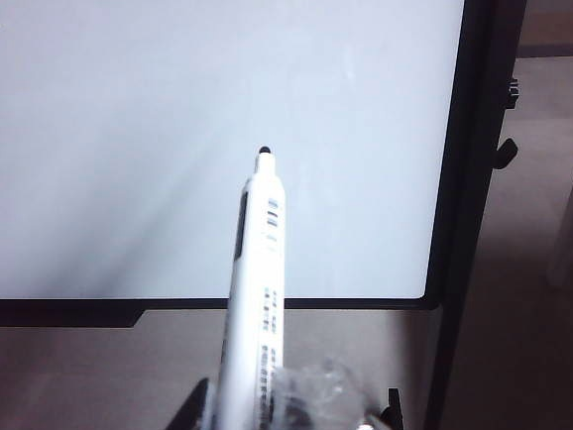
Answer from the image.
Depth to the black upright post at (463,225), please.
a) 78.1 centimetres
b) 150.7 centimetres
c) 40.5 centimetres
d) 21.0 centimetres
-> c
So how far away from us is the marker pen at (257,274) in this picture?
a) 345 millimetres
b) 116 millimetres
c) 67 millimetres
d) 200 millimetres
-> b
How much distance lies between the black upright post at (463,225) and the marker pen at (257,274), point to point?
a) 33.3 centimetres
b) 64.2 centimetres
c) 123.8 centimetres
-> a
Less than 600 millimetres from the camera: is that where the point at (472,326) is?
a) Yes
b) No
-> b
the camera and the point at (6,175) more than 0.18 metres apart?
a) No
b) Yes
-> b
